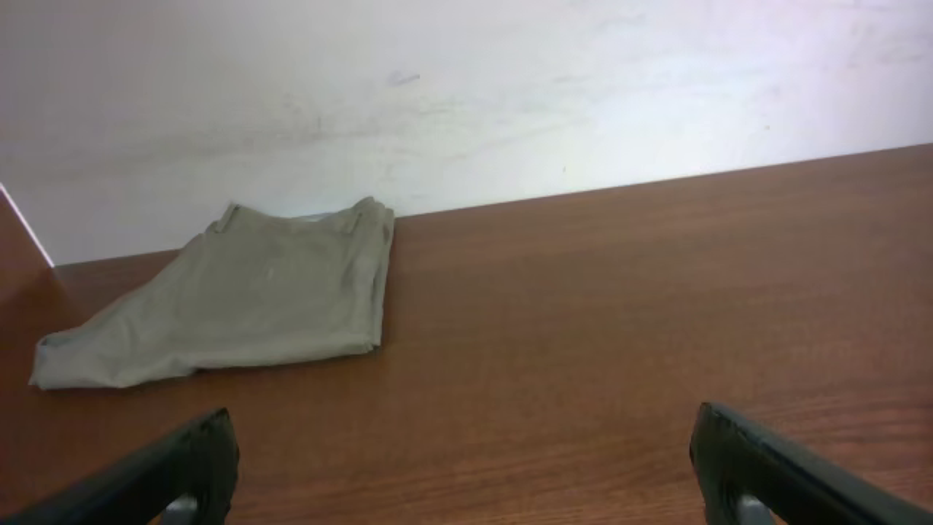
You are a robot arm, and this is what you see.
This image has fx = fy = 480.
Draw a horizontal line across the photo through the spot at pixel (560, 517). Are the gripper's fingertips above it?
yes
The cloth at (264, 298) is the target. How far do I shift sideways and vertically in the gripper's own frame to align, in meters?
0.192m left / 0.154m down
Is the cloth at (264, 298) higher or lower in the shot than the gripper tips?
higher
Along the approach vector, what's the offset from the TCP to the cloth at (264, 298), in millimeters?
roughly 315mm
